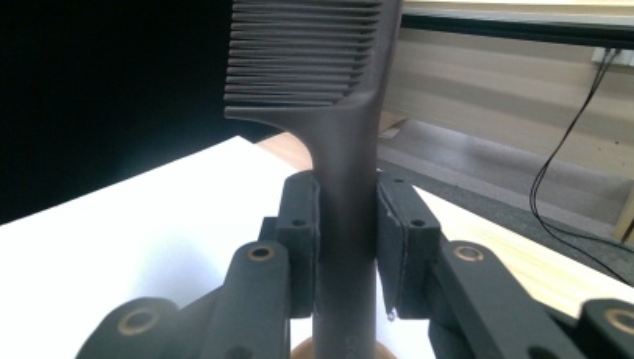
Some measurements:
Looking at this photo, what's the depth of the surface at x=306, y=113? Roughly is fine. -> 3 inches
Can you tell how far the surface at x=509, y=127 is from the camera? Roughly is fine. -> 51 inches
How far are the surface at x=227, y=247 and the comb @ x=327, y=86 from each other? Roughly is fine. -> 11 inches
